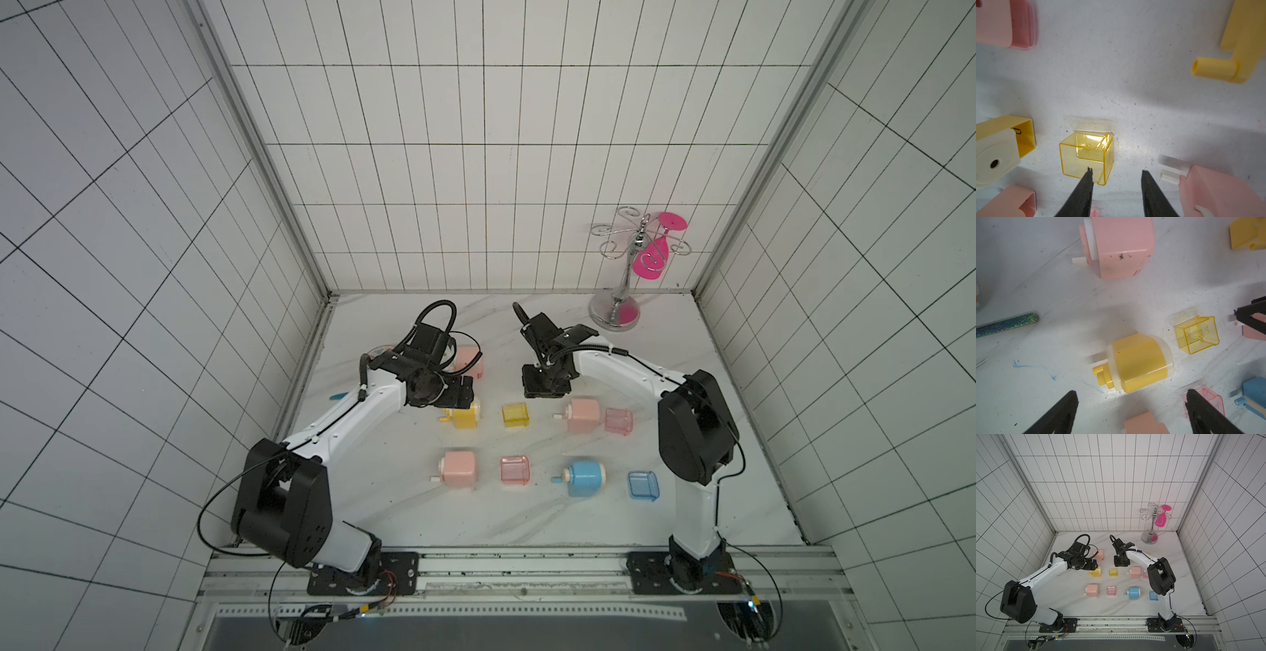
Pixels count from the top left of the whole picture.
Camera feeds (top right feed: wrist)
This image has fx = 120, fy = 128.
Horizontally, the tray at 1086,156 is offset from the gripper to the left.
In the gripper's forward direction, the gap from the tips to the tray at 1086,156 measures 6.4 centimetres.
